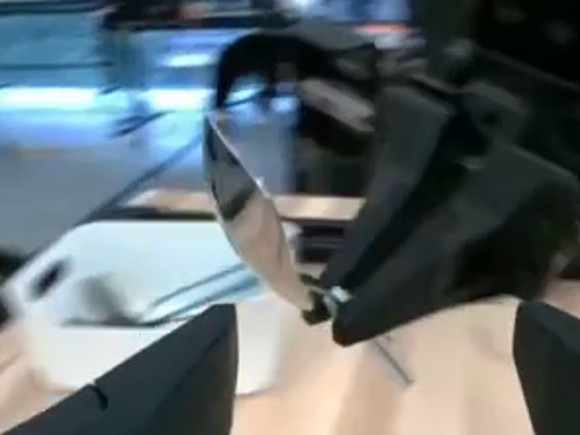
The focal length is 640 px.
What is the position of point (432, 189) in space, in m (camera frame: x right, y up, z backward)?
(0.046, 0.009, -0.203)

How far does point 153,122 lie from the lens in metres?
4.597

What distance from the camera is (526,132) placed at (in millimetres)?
200

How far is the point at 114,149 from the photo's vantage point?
4139mm

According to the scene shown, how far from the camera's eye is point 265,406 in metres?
0.441

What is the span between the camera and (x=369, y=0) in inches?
167.57

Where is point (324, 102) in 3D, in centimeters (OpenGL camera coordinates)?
(1.4, 4.6, -25.6)

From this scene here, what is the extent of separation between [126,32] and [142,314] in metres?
4.243

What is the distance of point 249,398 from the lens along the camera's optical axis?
45.2 centimetres

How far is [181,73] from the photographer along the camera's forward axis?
4502 mm

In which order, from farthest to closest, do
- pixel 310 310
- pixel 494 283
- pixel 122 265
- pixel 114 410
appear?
1. pixel 122 265
2. pixel 494 283
3. pixel 310 310
4. pixel 114 410

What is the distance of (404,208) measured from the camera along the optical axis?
0.195 metres

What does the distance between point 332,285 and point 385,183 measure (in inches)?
1.53

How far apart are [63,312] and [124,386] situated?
1.580 feet

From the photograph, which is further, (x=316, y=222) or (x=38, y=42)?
(x=38, y=42)

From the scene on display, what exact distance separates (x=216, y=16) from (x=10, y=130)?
5.236 feet

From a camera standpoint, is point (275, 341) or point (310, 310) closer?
point (310, 310)

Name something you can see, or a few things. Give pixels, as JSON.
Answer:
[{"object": "bowl", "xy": [253, 216]}]
